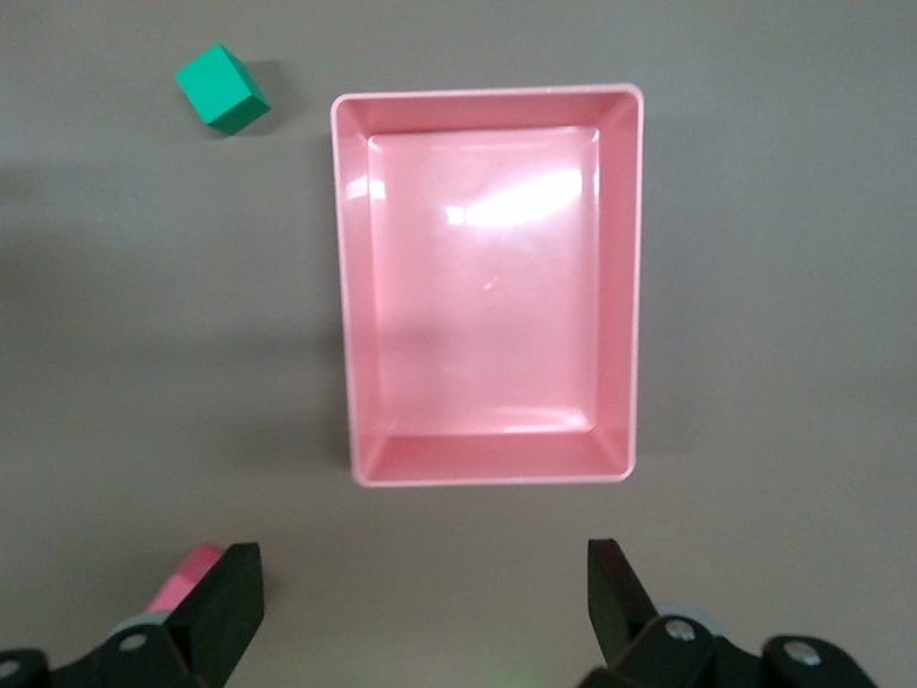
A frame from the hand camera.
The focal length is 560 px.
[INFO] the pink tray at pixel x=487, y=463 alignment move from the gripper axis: right: 4cm, down: 9cm
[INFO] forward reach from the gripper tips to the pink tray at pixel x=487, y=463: 34cm
